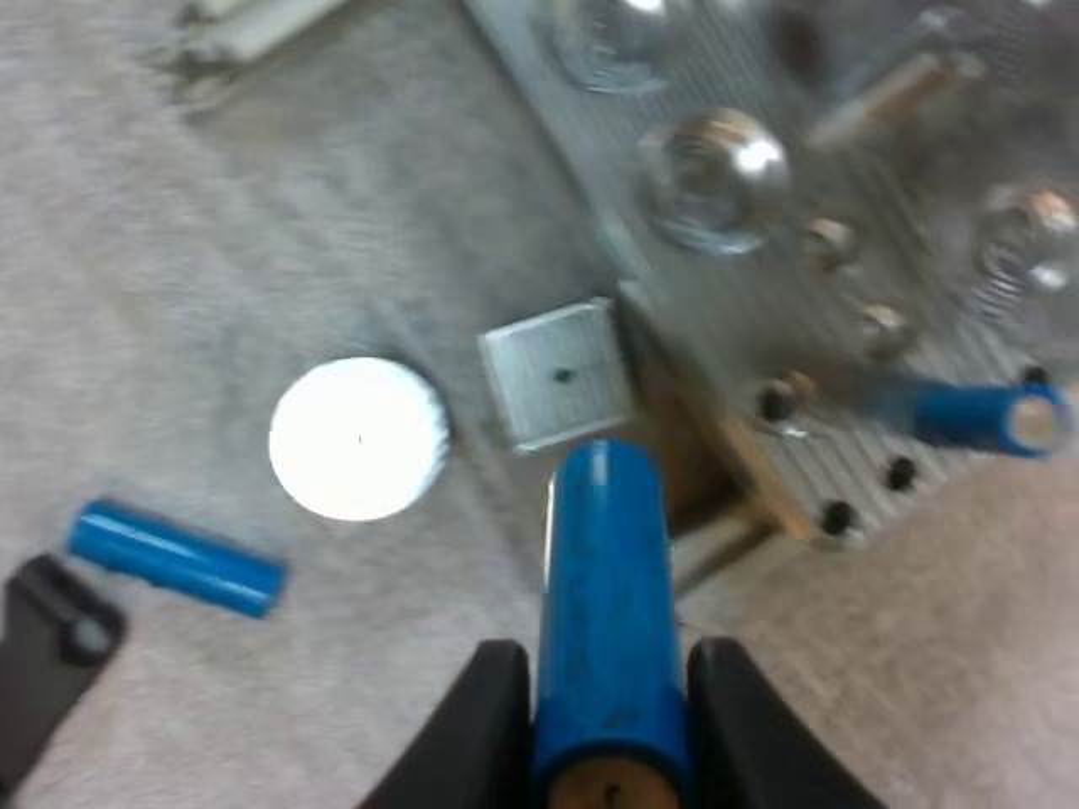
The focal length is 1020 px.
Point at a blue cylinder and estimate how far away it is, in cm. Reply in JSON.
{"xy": [128, 543], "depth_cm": 31.8}
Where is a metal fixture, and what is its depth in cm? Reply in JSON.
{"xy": [717, 167], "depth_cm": 28.9}
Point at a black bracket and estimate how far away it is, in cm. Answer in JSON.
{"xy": [64, 632], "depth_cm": 32.1}
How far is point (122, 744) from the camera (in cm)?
33.5
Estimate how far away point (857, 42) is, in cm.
28.8
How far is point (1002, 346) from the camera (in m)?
0.296
